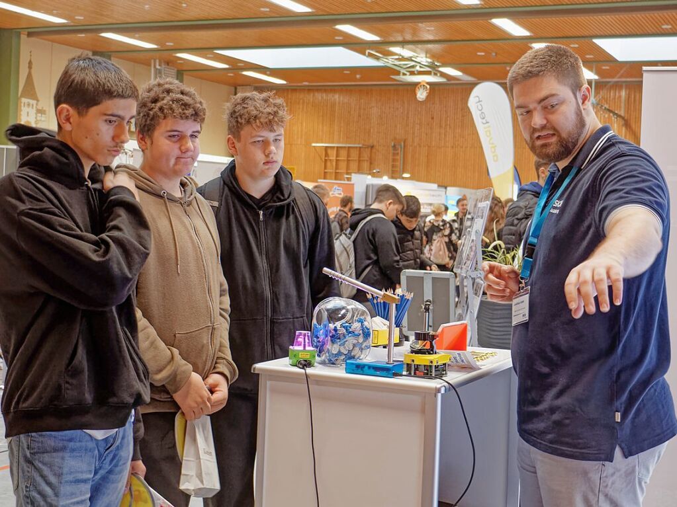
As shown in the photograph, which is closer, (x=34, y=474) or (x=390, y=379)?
(x=34, y=474)

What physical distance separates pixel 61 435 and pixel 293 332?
45.0 inches

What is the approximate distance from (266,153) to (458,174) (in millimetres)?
17132

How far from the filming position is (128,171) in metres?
2.21

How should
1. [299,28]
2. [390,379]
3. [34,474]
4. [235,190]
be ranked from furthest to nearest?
[299,28], [235,190], [390,379], [34,474]

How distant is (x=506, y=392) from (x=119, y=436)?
1.64 metres

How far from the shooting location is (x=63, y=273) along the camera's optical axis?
5.19ft

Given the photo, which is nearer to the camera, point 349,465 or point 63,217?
point 63,217

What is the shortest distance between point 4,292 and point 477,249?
11.2 ft

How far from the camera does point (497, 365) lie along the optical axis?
2572 mm

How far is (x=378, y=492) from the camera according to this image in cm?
226

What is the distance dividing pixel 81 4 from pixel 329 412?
11.6 metres

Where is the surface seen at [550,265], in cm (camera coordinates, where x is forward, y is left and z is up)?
(177, -49, -3)

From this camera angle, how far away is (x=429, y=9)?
39.0 ft

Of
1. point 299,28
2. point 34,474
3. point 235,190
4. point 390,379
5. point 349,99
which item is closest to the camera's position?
point 34,474

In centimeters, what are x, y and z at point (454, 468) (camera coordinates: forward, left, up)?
(306, -46, -85)

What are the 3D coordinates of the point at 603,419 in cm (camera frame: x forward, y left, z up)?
(168, -58, -36)

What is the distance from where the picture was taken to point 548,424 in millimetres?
1755

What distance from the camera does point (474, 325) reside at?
4531 mm

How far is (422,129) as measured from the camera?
19.7 metres

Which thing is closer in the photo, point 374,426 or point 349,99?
point 374,426

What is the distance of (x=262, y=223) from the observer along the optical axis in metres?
2.64

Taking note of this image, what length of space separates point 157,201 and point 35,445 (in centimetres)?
84
